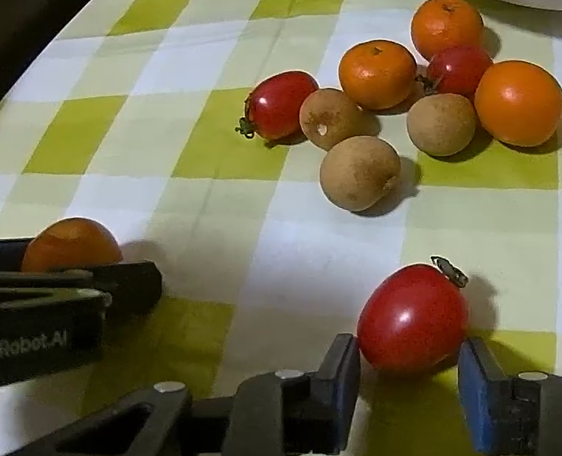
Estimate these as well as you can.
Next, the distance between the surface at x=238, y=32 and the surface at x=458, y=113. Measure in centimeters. 15.8 cm.
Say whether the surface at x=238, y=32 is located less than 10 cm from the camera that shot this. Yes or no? No.
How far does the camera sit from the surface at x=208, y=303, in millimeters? 208 mm.
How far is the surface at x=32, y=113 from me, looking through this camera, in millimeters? 328 mm.
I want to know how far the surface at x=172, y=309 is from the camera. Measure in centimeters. 21.2 cm.
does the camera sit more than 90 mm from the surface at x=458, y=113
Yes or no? Yes.
